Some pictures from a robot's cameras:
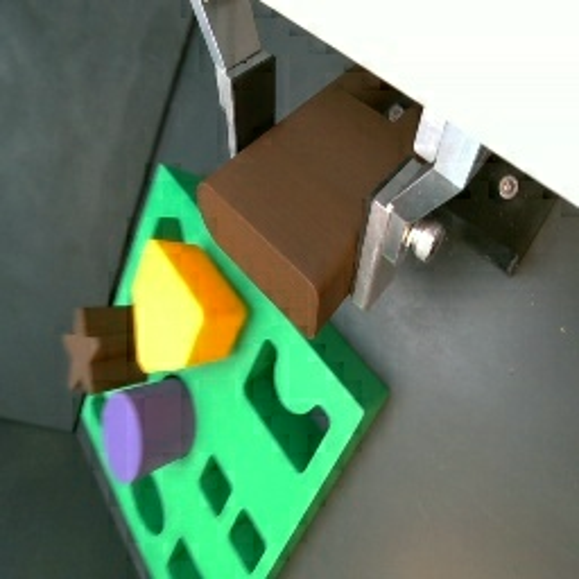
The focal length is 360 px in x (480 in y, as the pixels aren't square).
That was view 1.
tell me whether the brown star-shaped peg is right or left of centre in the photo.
Left.

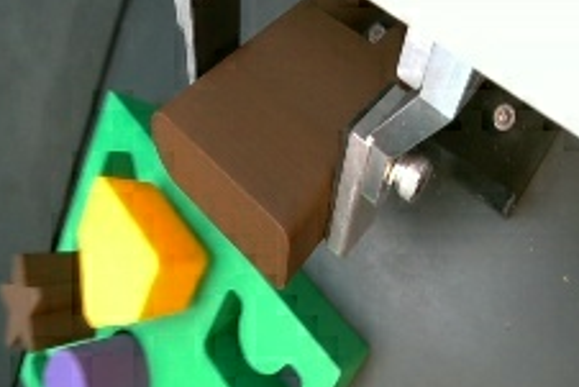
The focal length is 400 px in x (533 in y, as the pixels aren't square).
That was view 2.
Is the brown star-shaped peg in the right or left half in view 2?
Left.

